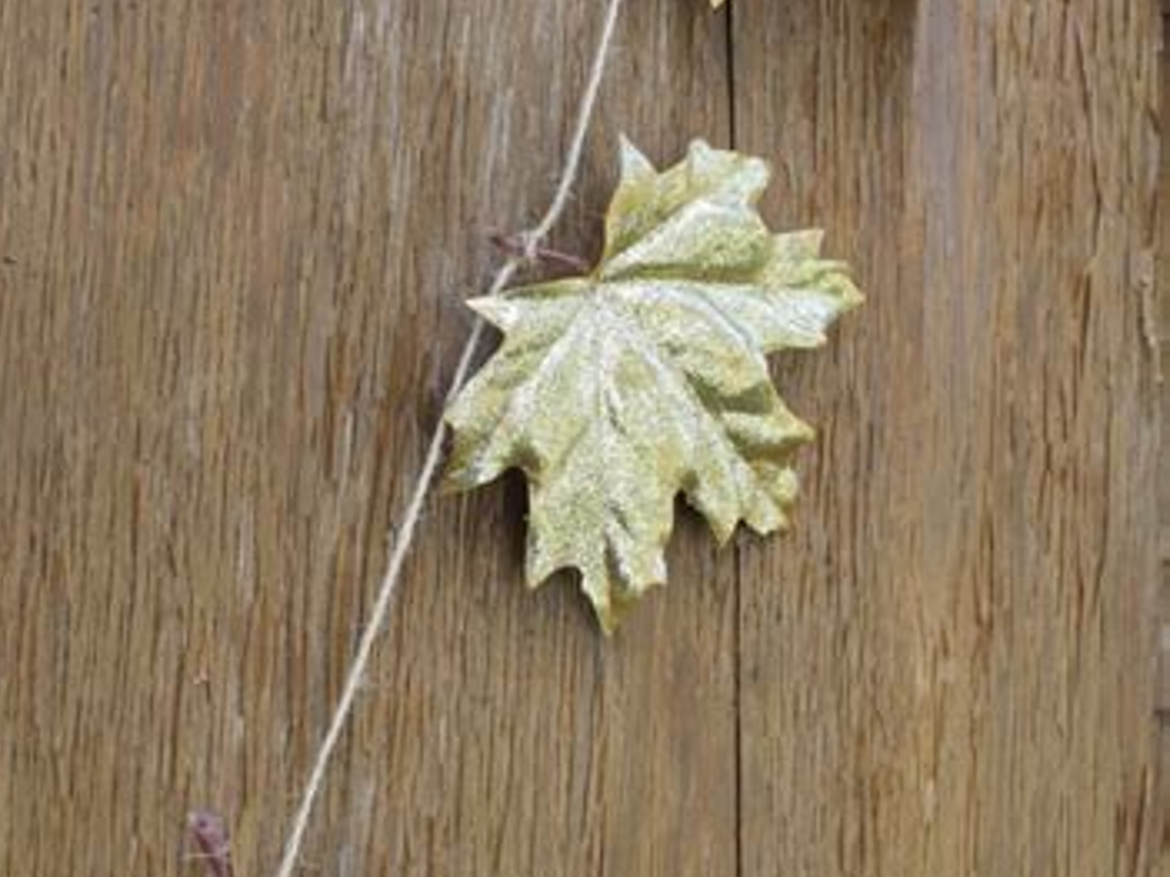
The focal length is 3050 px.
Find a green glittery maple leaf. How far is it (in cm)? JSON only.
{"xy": [651, 378], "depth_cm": 48.6}
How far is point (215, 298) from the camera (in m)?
0.49
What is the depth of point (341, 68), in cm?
49.9
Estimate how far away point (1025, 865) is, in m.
0.53
